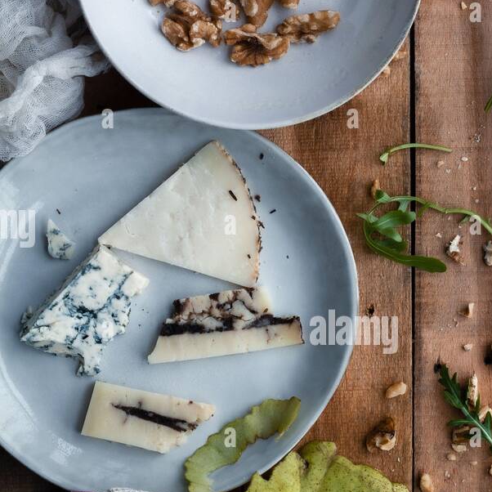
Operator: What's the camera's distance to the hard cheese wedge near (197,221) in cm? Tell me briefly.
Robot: The hard cheese wedge near (197,221) appears at a camera distance of 78.4 cm.
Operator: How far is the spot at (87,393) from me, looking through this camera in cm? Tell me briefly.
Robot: The spot at (87,393) sits 79.2 cm from the camera.
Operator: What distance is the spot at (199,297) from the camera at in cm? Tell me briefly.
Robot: The distance between the lens and the spot at (199,297) is 79.1 cm.
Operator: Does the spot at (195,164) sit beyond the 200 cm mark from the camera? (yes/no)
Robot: no
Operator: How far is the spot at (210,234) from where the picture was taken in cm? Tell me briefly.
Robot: The distance between the lens and the spot at (210,234) is 78.5 cm.
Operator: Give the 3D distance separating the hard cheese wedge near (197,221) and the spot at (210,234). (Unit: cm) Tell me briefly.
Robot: The hard cheese wedge near (197,221) and the spot at (210,234) are 1.0 cm apart.
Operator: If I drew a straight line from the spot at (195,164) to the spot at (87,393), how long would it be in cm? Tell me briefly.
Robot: Measured point to point, the spot at (195,164) and the spot at (87,393) are 13.7 cm apart.
